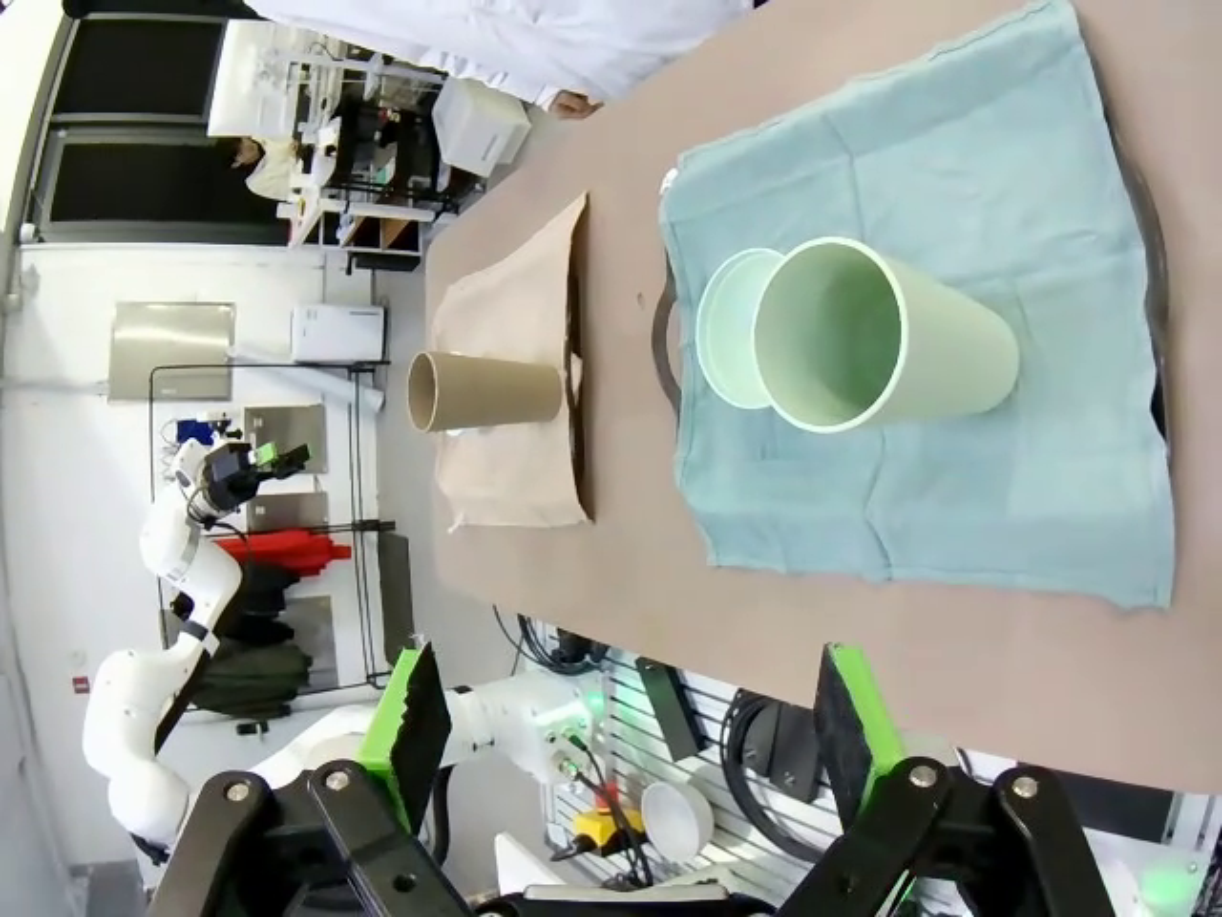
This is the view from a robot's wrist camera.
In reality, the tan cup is 72 mm wide.
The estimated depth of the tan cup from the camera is 685 mm.
